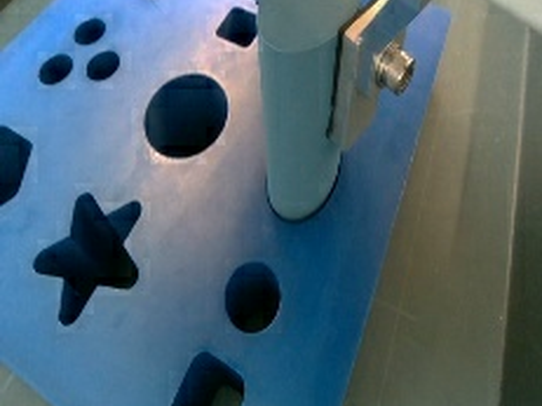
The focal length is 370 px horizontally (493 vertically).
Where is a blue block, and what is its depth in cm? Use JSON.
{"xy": [118, 374], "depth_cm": 13.5}
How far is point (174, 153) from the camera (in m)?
0.225
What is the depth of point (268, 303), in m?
0.173
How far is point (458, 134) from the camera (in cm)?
24.6
